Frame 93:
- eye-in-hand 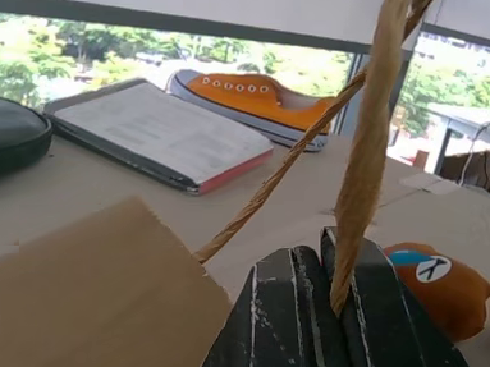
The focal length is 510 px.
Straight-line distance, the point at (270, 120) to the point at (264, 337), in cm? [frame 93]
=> 67.1 centimetres.
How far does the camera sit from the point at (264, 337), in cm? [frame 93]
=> 6.3 centimetres.
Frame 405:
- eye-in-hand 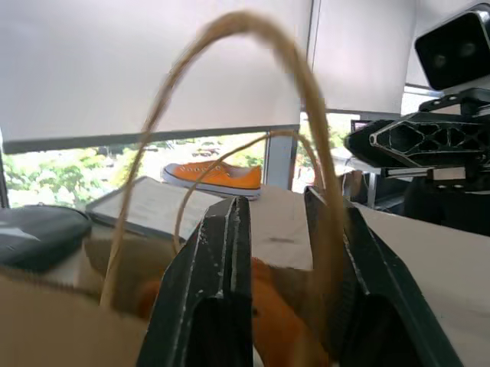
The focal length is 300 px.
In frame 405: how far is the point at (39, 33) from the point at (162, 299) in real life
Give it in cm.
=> 78.2 centimetres.
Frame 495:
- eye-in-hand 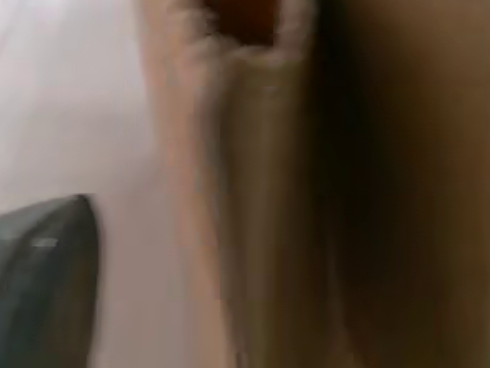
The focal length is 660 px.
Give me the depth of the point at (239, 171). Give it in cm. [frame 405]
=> 75.1 centimetres.
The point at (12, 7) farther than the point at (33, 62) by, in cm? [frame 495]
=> 5.4 centimetres.
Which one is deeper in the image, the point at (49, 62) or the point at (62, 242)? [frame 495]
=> The point at (49, 62).
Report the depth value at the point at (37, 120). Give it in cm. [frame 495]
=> 30.4 centimetres.
